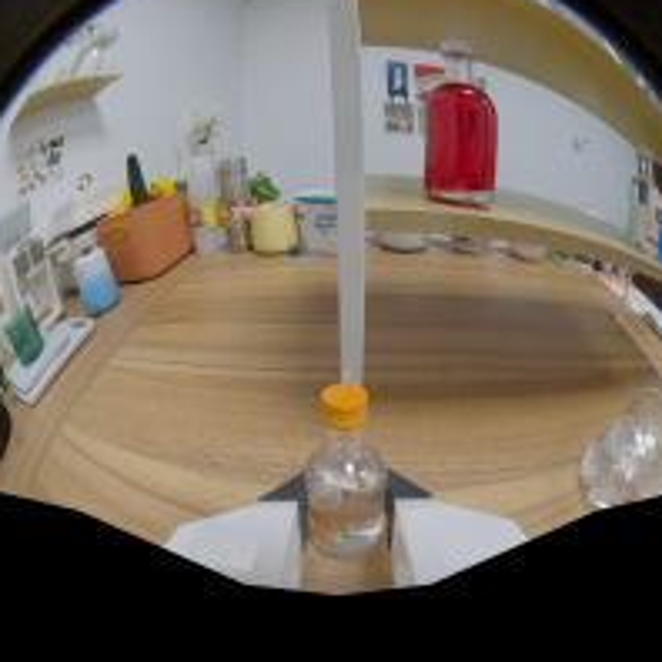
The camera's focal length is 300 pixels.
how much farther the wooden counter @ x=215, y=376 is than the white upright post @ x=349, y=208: 15.4 centimetres
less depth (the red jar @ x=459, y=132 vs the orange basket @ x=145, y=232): the red jar
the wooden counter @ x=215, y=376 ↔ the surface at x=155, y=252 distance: 35.9 centimetres
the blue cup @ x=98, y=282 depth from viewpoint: 37.2 centimetres
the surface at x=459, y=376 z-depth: 25.0 centimetres
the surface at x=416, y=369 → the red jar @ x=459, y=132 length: 20.7 centimetres
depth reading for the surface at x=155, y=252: 47.0 centimetres
